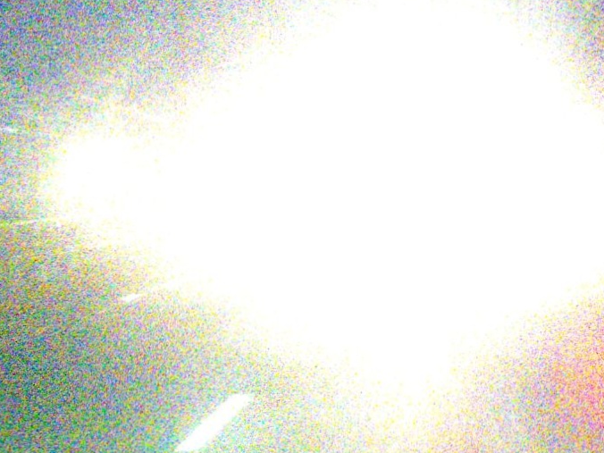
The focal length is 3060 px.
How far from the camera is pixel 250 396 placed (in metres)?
19.3

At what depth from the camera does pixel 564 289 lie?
2964cm

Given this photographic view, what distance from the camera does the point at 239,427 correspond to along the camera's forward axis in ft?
58.7

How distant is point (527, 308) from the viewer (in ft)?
97.3

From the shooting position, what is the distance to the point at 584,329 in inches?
1168

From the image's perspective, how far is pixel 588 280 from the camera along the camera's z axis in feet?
97.3
